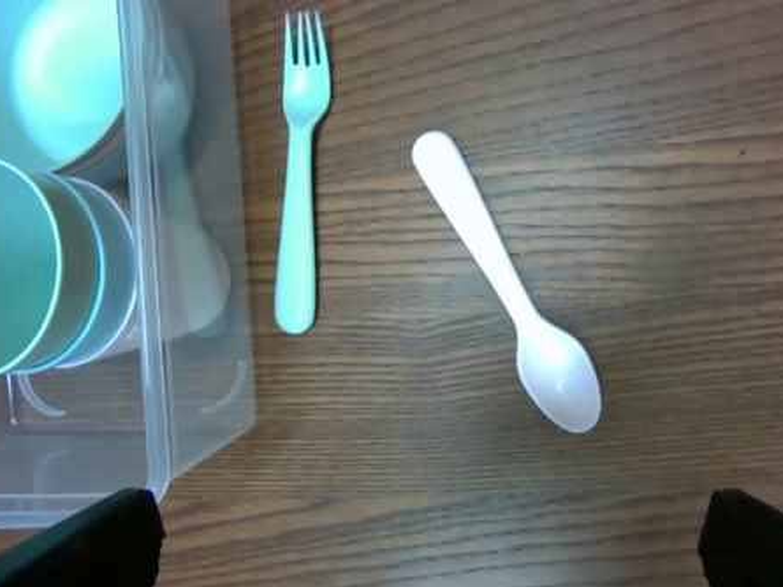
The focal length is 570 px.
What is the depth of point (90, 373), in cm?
32.8
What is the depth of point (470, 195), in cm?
27.4
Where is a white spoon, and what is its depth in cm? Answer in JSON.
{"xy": [555, 366], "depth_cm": 26.6}
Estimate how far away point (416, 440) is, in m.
0.292
